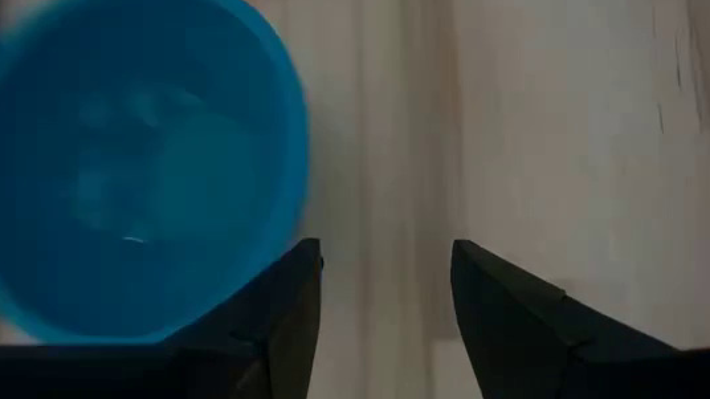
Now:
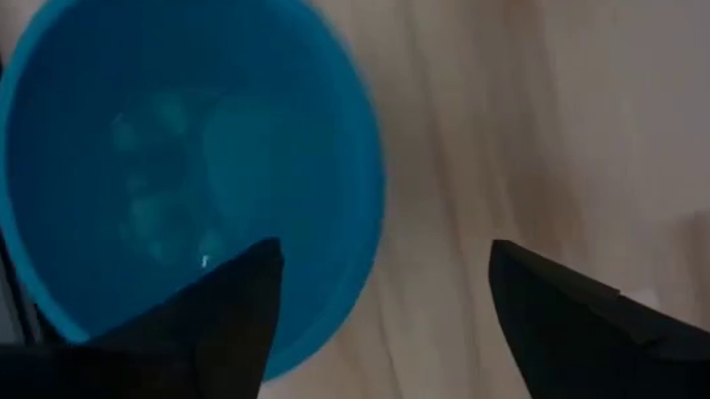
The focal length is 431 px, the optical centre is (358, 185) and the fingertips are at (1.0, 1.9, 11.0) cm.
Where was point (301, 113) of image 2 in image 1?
[255, 134]
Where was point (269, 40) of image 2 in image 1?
[245, 66]
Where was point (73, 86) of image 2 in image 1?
[64, 63]
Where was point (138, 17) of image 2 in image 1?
[141, 22]
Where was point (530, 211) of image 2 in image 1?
[430, 276]
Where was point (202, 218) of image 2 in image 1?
[139, 203]
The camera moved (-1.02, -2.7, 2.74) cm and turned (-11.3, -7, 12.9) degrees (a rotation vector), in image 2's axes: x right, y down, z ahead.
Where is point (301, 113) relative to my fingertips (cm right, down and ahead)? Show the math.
Match in image 1: (255, 134)
Lens distortion: small
Corrected for the turn = (255, 134) rotated by (11.3, 7, -12.9) degrees = (288, 67)
Disparity in y = 67 − 113 = -46 px
Pixels from centre = 67 − 185 = -118 px
Depth = (focal length × move down − pixels from centre × move ahead) / disparity = (431 × (-2.7) − (-118) × 2.74) / (-46) = (-1163.7 − (-323.32)) / (-46) = -840.38 / (-46) = 18.3 cm
Right of the camera = (x − centre x) × depth / focal length = (301 − 358) × 18.3 / 431 = -2.4 cm
Down from the camera = (y − centre y) × depth / focal length = (113 − 185) × 18.3 / 431 = -3.1 cm
Offset = (right, down, depth) − fingertips = (-2.4, -3.1, 18.3) − (1.0, 1.9, 11.0) = (-3.4, -5.0, 7.3) cm
Is that point where the fingertips would close? no
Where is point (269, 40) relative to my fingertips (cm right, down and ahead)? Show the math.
Match in image 1: (245, 66)
Lens distortion: small
Corrected for the turn = (245, 66) rotated by (11.3, 7, -12.9) degrees = (259, -2)
Disparity in y = -2 − 40 = -42 px
Pixels from centre = -2 − 185 = -187 px
Depth = (focal length × move down − pixels from centre × move ahead) / disparity = (431 × (-2.7) − (-187) × 2.74) / (-42) = (-1163.7 − (-512.38)) / (-42) = -651.32 / (-42) = 15.5 cm
Right of the camera = (x − centre x) × depth / focal length = (269 − 358) × 15.5 / 431 = -3.2 cm
Down from the camera = (y − centre y) × depth / focal length = (40 − 185) × 15.5 / 431 = -5.2 cm
Offset = (right, down, depth) − fingertips = (-3.2, -5.2, 15.5) − (1.0, 1.9, 11.0) = (-4.2, -7.1, 4.5) cm
Is that point where the fingertips would close? no
